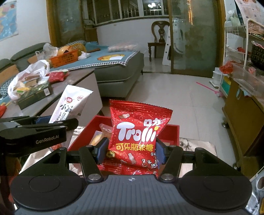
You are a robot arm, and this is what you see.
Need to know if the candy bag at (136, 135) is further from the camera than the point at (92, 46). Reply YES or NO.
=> NO
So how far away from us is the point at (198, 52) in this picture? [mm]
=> 1398 mm
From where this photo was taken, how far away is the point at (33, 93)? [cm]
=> 42.1 cm
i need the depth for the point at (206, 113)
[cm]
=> 87.3 cm
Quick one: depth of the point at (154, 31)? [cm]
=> 236.0 cm
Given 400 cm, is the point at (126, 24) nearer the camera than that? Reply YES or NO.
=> YES
